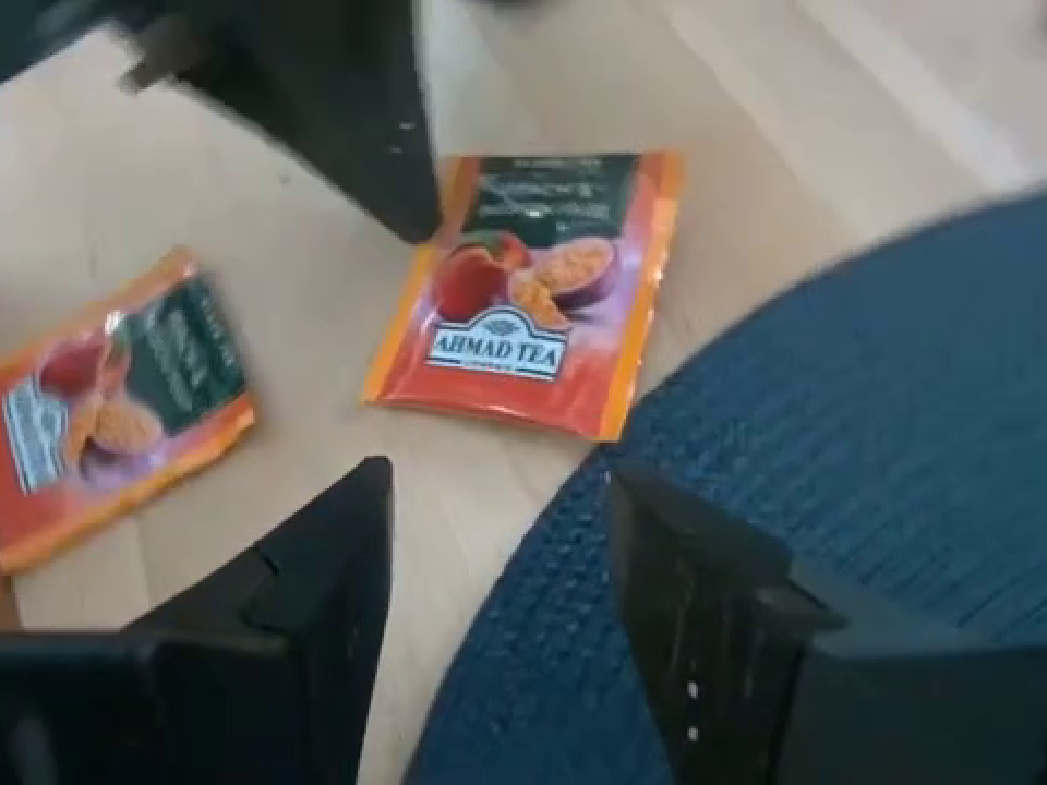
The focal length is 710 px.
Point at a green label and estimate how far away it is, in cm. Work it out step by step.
Pixel: (552, 199)
Endpoints: (473, 203), (628, 200)
Apparent size = sqrt((628 - 473)**2 + (203 - 200)**2) = 155 px
Real size ~ 3.9 cm
Distance from the camera = focal length * real size / apparent size = 710 * 3.9 / 155 = 17.9 cm
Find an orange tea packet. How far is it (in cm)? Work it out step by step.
Pixel: (518, 328)
Endpoints: (418, 251), (653, 309)
Apparent size = sqrt((653 - 418)**2 + (309 - 251)**2) = 242 px
Real size ~ 6.1 cm
Distance from the camera = focal length * real size / apparent size = 710 * 6.1 / 242 = 17.9 cm
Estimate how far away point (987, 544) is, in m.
0.133
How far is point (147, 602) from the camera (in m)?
0.167
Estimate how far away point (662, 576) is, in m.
0.084
